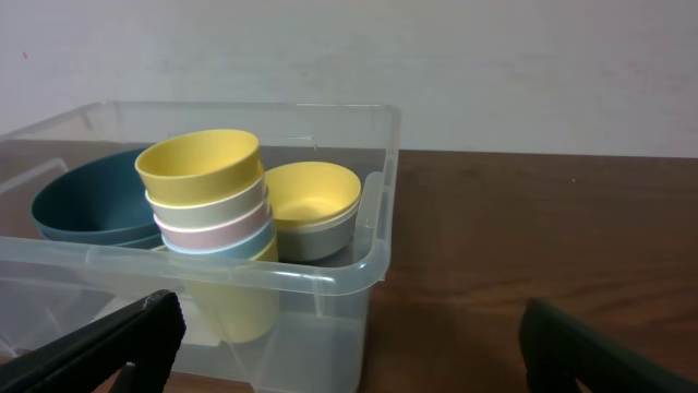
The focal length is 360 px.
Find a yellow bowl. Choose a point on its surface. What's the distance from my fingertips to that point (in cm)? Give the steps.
Where the fingertips would meet: pixel (345, 325), depth ≈ 9.5 cm
Yellow bowl: pixel (200, 175), depth ≈ 19.0 cm
Forward = object depth - fingertip depth = 19.0 - 9.5 = 9.5 cm
Right of the fingertips ≈ -7.8 cm
Down from the fingertips ≈ -4.6 cm
Straight-line distance = sqrt(forward^2 + right^2 + down^2) = sqrt(9.5^2 + (-7.8)^2 + (-4.6)^2) = 13.1 cm
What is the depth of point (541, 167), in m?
0.53
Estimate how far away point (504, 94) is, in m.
0.54
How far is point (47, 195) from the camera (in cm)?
32.0
